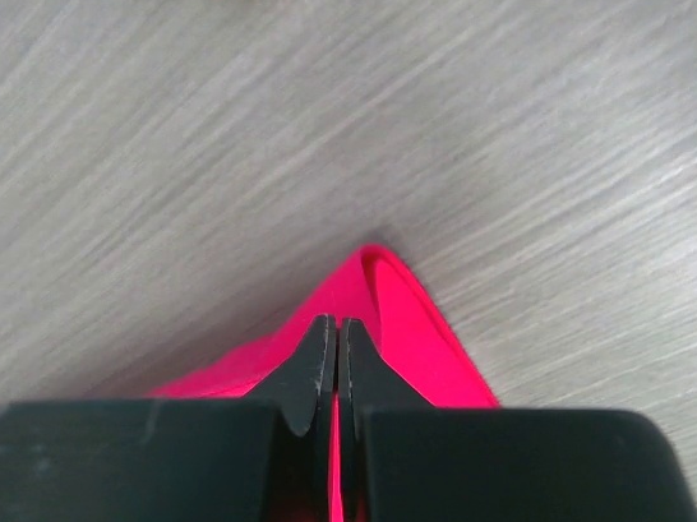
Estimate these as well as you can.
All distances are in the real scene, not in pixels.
> The point at 467,74 from the point at 138,244, distance?
185 mm
> The point at 10,417 from the point at 427,428, distance?
29 mm
> The point at 559,164 from the point at 207,253, distance?
170 mm
> Tell me which of the point at 427,428 and the point at 207,253 is more distant from the lens.
the point at 207,253
> Is distance camera to the point at 138,244 smaller than 100 mm?
no
> the point at 10,417 further than 22 mm from cam
yes
